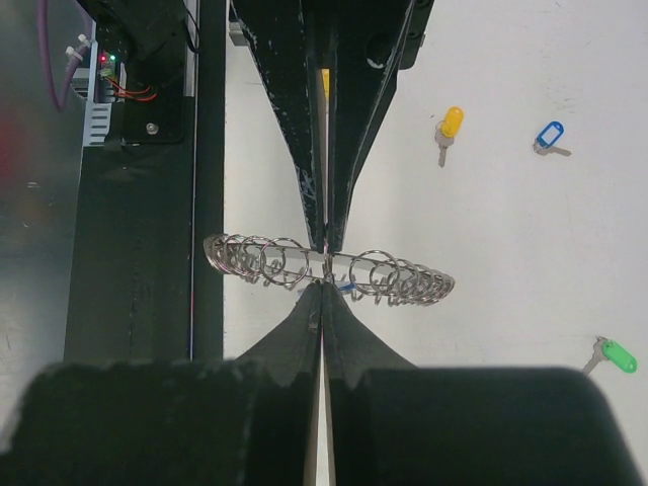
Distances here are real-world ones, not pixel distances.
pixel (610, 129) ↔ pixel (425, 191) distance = 11.6 inches
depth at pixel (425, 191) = 19.7 inches
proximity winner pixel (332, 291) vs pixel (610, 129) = Pixel (332, 291)
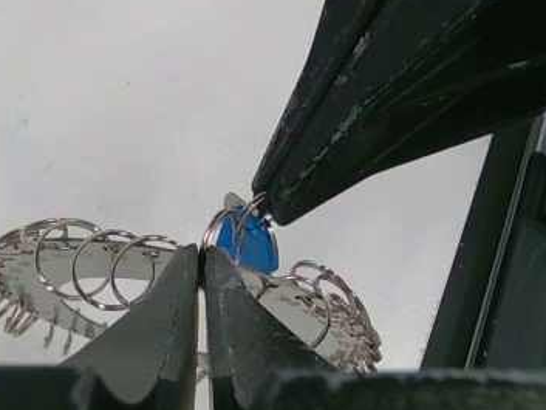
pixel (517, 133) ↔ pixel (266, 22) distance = 8.8 inches
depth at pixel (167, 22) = 17.8 inches
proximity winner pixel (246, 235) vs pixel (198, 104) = Pixel (246, 235)
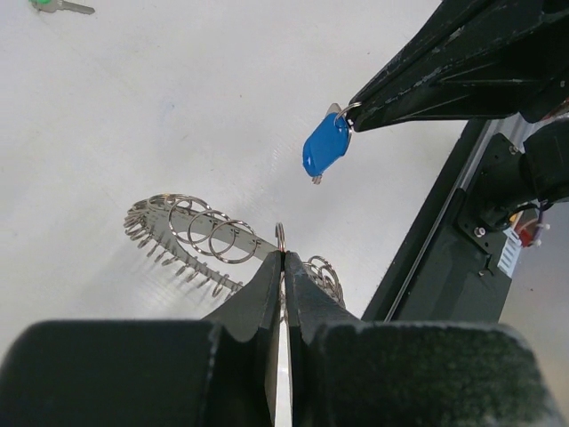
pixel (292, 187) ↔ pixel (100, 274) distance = 8.2 inches
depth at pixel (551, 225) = 21.1 inches
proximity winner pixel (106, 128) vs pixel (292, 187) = Pixel (106, 128)
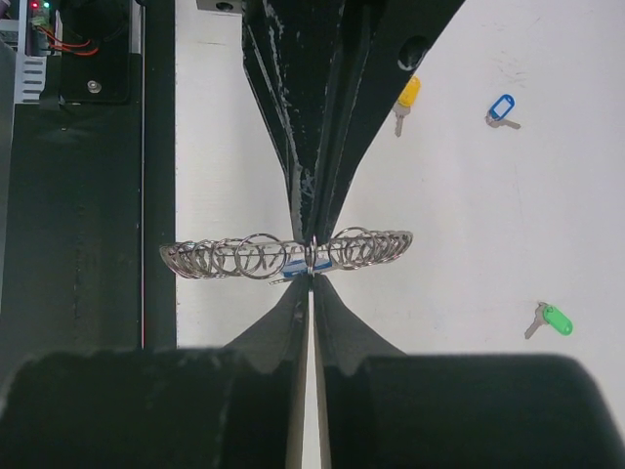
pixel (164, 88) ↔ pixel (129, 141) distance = 3.0 inches
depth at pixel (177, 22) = 18.1 inches
